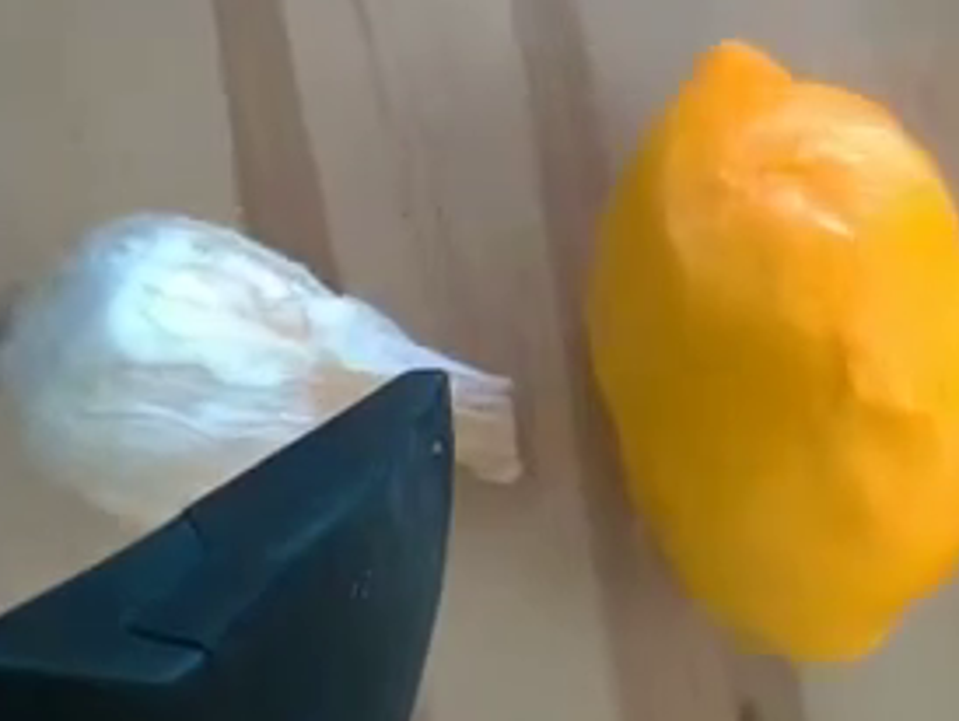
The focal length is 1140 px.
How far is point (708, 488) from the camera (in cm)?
13.0
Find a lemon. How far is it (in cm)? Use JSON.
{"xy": [796, 351], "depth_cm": 12.4}
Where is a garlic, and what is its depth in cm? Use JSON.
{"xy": [204, 369], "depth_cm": 13.0}
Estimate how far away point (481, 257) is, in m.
0.17
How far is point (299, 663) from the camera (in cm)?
6.7
